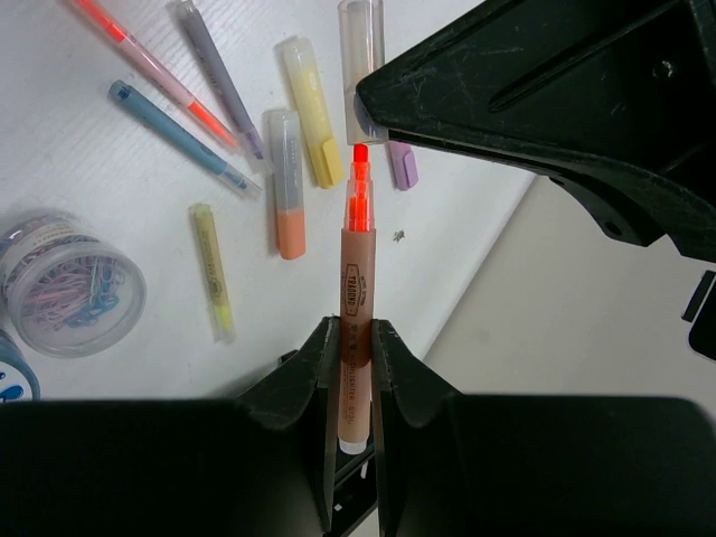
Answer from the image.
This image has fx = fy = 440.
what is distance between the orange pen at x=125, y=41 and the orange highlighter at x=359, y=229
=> 184 millimeters
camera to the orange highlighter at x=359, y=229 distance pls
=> 134 millimeters
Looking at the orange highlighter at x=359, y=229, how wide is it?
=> 10 millimeters
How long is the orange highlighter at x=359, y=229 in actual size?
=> 105 millimeters
